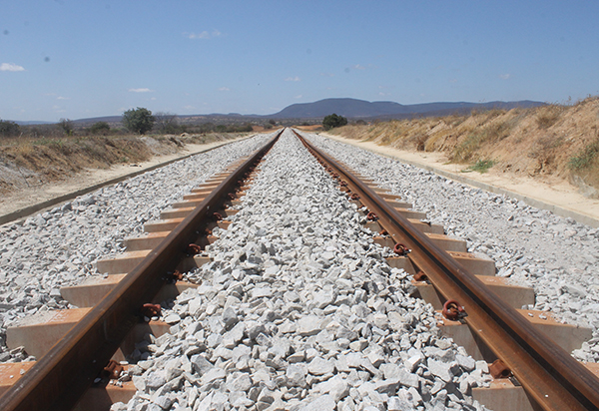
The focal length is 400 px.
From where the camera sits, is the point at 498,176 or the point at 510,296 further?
the point at 498,176

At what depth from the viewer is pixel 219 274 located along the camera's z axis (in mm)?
3477

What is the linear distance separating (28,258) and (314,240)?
3.38m

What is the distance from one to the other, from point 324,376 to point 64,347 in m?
1.42

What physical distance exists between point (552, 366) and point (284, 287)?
1823 millimetres

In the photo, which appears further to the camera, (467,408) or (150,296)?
(150,296)

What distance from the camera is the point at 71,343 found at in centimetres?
222

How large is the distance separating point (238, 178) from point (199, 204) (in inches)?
119

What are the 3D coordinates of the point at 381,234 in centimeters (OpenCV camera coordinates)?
(100, 36, 487)

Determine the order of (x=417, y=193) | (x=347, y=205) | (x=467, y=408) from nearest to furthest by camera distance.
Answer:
1. (x=467, y=408)
2. (x=347, y=205)
3. (x=417, y=193)

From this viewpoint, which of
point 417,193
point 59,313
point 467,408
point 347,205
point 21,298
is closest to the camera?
point 467,408

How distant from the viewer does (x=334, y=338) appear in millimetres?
2506

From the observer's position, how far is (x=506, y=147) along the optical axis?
498 inches

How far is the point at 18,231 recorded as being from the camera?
586cm

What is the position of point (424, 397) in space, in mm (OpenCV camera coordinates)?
(646, 990, 2066)

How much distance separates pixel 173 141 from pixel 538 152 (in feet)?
64.6

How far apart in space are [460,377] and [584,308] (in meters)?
1.73

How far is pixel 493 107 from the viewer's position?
17.4 m

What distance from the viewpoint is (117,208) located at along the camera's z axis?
714 centimetres

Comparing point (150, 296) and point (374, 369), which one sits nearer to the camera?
point (374, 369)

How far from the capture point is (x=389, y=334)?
102 inches

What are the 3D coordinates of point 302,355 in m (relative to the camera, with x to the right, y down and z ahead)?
(0.02, 0.87, 2.32)

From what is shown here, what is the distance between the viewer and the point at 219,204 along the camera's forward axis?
6.25 m
